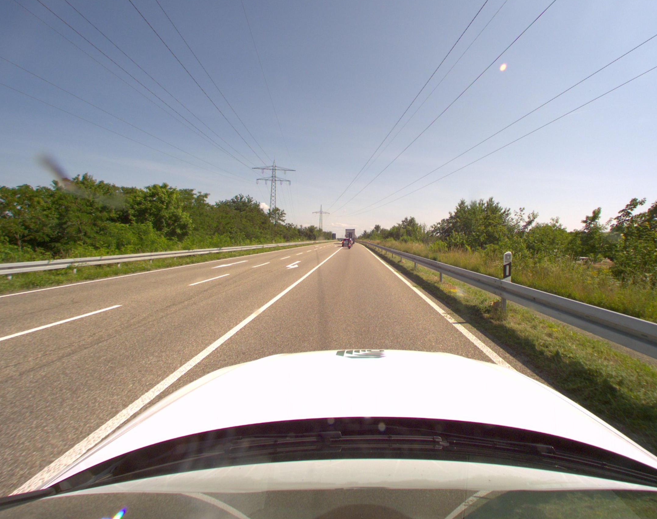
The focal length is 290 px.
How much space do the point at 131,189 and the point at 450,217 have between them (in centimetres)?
3748

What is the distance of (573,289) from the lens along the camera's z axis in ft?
25.3

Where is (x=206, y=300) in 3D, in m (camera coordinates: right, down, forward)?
(-2.99, 0.97, 7.76)

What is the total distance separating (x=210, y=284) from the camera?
1041cm

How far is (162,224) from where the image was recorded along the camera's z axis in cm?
2656

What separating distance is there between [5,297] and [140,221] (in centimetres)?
1881

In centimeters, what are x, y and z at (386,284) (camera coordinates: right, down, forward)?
(194, 79, 955)

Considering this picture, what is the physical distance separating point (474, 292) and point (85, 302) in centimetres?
995

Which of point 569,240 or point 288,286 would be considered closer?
point 288,286

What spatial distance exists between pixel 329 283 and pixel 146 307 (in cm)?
507

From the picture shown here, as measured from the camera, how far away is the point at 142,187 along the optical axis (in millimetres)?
28988

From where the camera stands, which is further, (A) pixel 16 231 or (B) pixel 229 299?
(A) pixel 16 231

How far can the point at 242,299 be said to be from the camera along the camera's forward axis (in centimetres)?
771

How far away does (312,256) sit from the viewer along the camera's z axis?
2489 cm

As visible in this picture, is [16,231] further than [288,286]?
Yes

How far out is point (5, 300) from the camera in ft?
27.1

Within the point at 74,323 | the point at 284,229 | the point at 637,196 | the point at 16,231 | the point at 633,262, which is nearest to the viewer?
the point at 74,323

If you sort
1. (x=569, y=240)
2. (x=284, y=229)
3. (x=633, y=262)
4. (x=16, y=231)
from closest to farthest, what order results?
(x=633, y=262) < (x=16, y=231) < (x=569, y=240) < (x=284, y=229)

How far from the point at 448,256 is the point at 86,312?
55.2ft

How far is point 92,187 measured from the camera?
23105 mm

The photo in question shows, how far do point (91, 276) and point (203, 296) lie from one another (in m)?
6.39

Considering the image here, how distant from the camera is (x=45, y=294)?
9.08 m

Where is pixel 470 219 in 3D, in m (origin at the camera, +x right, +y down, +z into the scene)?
(19.33, -5.29, 38.15)
